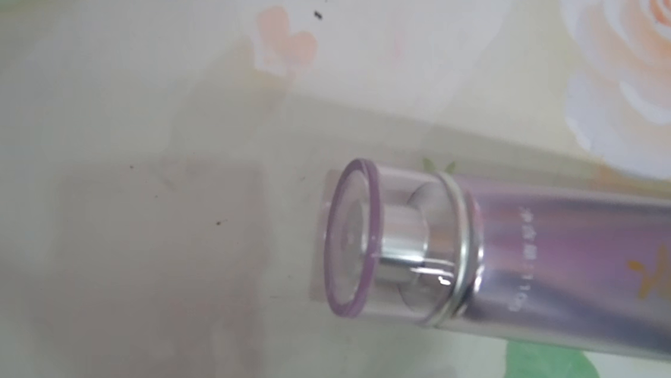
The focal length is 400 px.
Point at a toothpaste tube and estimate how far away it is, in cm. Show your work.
Pixel: (577, 261)
Opposite edges: (537, 340), (558, 189)
Apparent span = sqrt((558 - 537)**2 + (340 - 189)**2) = 152 px
Real span ~ 3.7 cm
Distance = focal length * real span / apparent span = 400 * 3.7 / 152 = 9.7 cm
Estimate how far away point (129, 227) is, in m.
0.095
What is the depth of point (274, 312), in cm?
10.2
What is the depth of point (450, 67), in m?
0.110
